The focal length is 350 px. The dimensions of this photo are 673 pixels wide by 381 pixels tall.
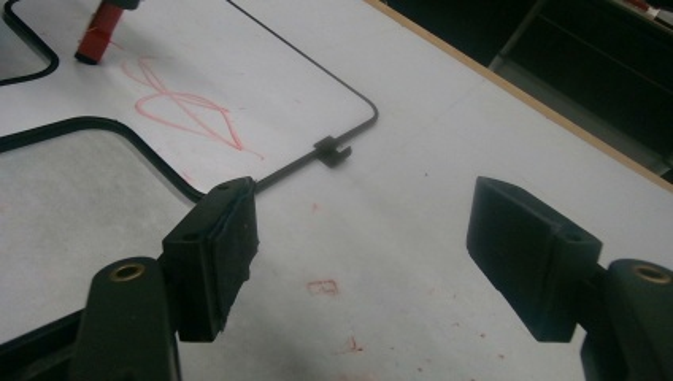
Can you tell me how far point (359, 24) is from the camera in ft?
1.257

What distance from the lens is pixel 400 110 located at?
0.286 m

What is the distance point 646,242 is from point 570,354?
0.553 feet

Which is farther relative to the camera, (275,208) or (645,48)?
(645,48)

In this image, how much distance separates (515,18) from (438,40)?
4.031ft

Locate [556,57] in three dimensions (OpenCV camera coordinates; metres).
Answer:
(0.902, -0.541, 1.400)

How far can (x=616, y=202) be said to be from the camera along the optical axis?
30.0 cm

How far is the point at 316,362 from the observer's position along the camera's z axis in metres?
0.133

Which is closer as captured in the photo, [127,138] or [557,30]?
[127,138]

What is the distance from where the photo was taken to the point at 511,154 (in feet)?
0.974

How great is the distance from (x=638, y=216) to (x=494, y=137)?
5.50 inches

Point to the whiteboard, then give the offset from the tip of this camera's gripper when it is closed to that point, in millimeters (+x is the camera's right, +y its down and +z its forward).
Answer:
[197,72], offset (-100, -84, 113)

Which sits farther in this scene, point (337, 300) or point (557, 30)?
point (557, 30)

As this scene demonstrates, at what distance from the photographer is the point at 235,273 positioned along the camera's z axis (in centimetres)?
8.0

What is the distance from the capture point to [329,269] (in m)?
0.163

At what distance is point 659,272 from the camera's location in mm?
62

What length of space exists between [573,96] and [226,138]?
1651 millimetres

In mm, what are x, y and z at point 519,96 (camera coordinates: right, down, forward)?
(239, -122, 445)
